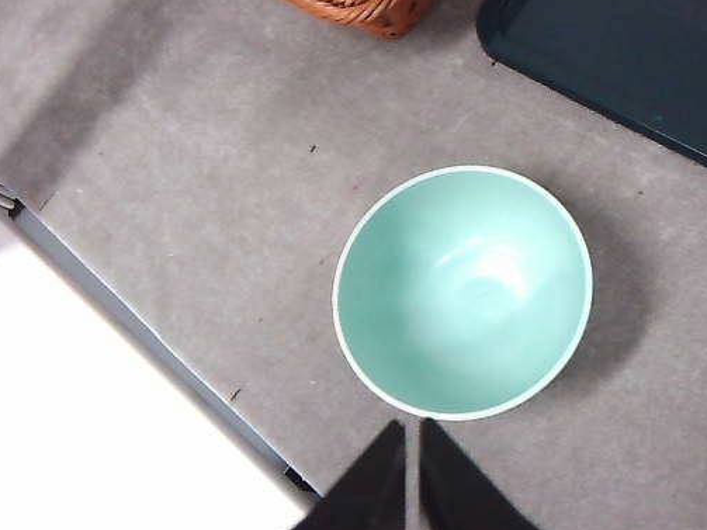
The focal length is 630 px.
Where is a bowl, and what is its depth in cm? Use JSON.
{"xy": [464, 291], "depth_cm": 32.8}
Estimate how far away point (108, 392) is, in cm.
39.7
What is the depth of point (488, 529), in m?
0.081
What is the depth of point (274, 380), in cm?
36.3
